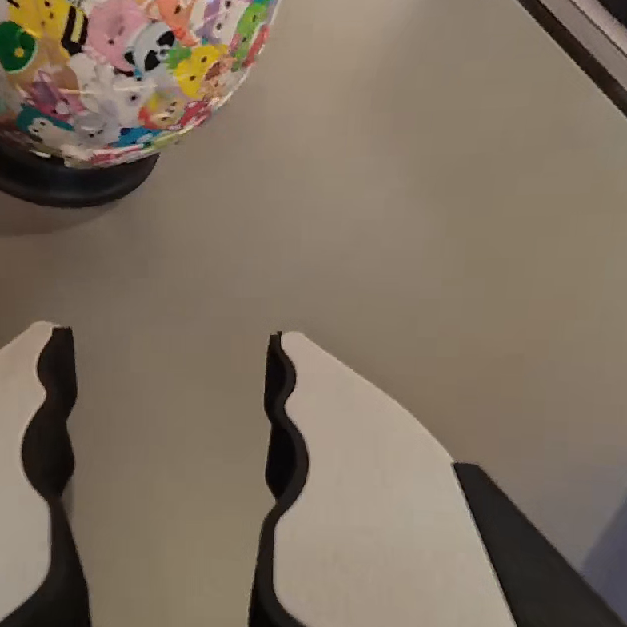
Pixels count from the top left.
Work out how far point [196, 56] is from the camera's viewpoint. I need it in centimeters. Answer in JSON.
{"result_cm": 18.3}

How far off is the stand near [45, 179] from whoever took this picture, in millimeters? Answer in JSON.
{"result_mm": 230}

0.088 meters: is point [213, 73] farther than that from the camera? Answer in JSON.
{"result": true}

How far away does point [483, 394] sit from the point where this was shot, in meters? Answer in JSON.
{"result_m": 0.294}

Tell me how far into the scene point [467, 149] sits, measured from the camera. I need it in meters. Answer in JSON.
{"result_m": 0.374}

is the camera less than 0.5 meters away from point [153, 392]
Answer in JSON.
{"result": true}

